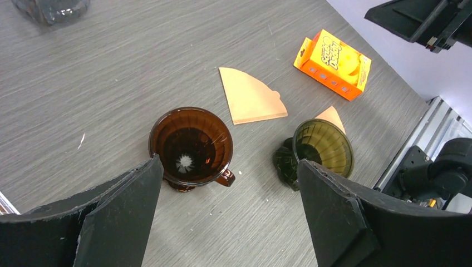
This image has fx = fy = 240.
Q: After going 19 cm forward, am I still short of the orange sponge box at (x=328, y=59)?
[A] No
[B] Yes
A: B
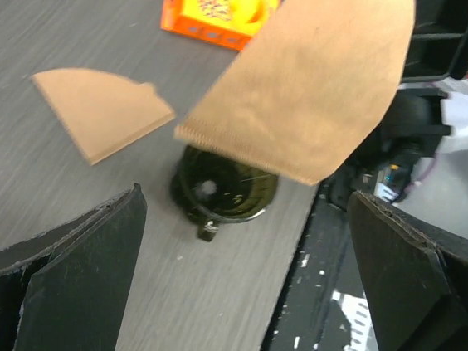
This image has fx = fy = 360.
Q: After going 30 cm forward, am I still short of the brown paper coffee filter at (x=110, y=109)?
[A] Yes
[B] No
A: B
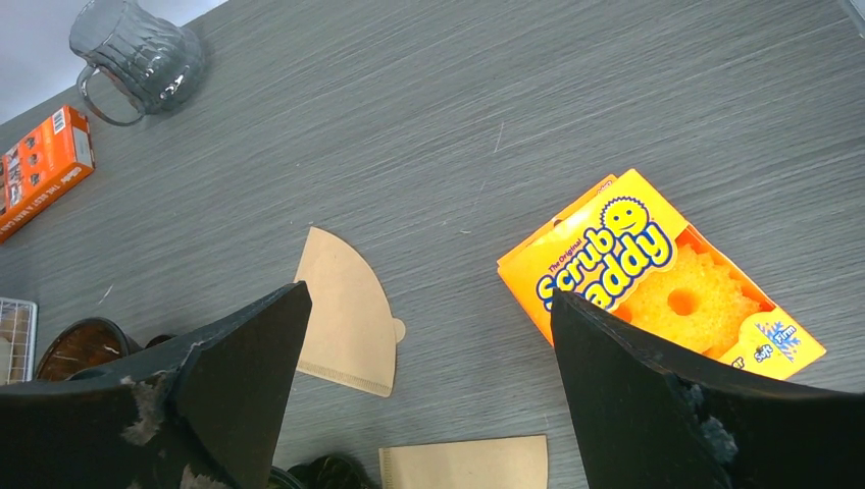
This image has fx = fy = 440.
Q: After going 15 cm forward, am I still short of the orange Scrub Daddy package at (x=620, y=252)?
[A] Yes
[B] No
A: B
